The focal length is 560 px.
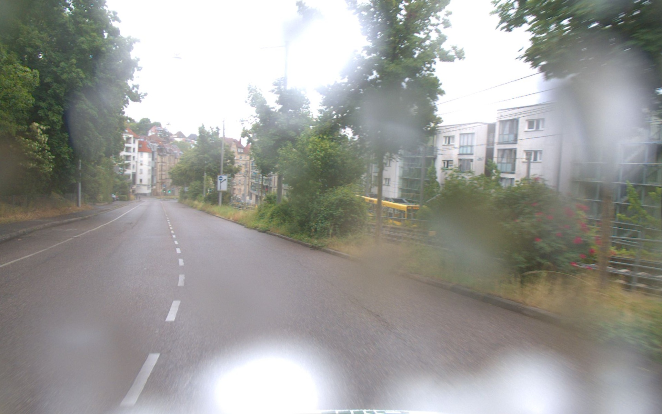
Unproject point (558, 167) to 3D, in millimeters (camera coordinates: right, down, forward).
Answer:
(19239, -2960, 48227)

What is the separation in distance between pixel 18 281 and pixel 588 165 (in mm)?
42822

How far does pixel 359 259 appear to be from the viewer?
14220mm

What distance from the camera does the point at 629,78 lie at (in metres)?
6.91

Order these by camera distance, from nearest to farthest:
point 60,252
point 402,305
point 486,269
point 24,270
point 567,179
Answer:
point 402,305 < point 486,269 < point 24,270 < point 60,252 < point 567,179

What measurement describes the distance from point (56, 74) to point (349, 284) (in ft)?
87.5

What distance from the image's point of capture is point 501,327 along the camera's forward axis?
6831 mm

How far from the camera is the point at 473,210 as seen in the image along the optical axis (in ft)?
34.1

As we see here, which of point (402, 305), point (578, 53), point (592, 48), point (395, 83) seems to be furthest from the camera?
point (395, 83)

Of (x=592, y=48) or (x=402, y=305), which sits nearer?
(x=592, y=48)

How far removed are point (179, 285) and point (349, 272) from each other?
146 inches

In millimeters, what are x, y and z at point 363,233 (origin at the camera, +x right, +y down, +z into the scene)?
(866, 881, 17609)

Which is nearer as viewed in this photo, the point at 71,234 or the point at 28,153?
the point at 71,234

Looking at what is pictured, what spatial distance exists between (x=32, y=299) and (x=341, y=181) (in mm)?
13254

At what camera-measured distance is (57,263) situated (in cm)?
1362

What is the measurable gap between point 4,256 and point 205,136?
4640 centimetres

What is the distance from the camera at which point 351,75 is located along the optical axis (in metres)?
15.2

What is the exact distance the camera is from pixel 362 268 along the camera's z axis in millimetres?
12884

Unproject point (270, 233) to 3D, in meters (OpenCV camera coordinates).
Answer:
(-3.03, 1.28, 25.42)

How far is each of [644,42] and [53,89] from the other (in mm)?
30362

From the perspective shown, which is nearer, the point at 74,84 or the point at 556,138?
the point at 74,84

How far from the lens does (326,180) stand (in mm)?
21063

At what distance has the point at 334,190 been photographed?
21.7 metres
